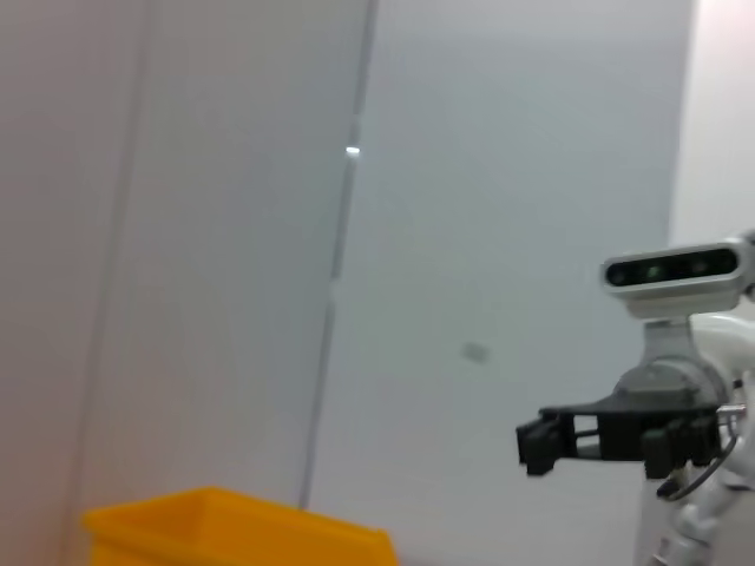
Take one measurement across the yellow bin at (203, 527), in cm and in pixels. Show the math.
True size ≈ 20.0 cm
Opposite edges: (86, 527), (356, 527)
Size in pixels = 356 - 86 = 270 px
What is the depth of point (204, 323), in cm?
70.5
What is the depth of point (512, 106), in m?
0.912
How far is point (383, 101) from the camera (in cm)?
96.8
